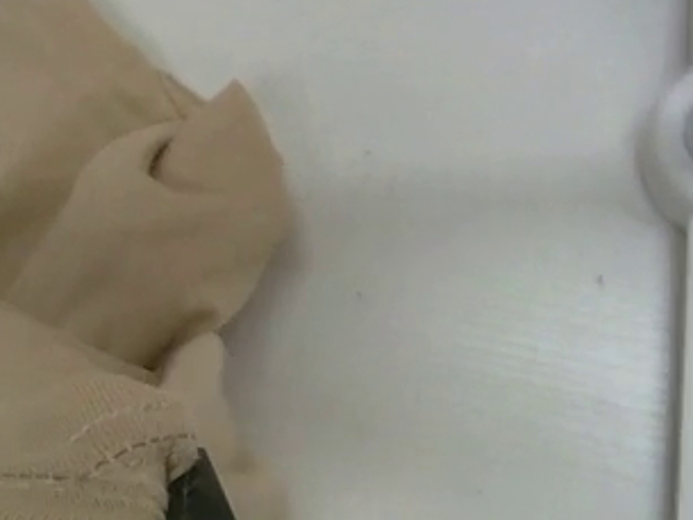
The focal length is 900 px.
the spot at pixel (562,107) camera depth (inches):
14.3
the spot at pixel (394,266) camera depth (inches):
14.2
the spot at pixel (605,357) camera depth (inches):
13.2
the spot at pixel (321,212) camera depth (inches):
14.7
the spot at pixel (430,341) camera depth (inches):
13.8
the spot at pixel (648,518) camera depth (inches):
12.5
